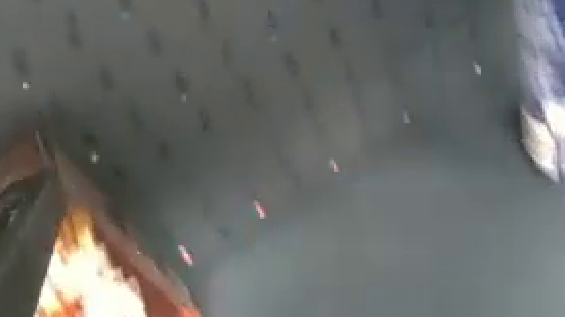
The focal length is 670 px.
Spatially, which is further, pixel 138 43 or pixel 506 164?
pixel 506 164

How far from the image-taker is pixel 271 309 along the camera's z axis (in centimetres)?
35.3

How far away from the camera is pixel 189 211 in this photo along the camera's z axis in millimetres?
357

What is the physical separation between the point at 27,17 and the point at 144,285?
126 millimetres

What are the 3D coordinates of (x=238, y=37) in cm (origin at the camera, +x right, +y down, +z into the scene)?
(-2.0, -5.4, 31.1)

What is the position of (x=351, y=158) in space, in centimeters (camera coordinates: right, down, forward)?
(4.0, 0.1, 39.1)

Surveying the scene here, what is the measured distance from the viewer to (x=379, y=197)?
14.88 inches

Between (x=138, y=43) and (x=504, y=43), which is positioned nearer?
(x=138, y=43)

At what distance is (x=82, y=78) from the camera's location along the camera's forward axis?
28.6 cm

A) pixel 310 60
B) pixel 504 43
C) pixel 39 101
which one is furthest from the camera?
pixel 504 43

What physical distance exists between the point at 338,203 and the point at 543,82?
0.134 metres

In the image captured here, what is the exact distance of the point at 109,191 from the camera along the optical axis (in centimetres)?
32.6

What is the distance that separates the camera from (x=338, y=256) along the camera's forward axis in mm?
362

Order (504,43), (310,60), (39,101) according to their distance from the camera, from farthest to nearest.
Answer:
(504,43) → (310,60) → (39,101)

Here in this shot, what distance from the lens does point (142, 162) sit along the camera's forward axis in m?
0.325

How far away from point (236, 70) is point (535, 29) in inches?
5.16

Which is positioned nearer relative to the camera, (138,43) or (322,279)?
(138,43)

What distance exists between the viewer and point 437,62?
1.244 feet

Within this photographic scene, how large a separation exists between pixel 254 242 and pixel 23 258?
285 millimetres

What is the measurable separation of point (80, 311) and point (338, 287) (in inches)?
5.25

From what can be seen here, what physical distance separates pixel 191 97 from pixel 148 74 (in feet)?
0.082

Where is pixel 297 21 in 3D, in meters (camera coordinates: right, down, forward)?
(0.007, -0.063, 0.320)

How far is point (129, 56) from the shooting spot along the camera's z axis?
29.1 cm
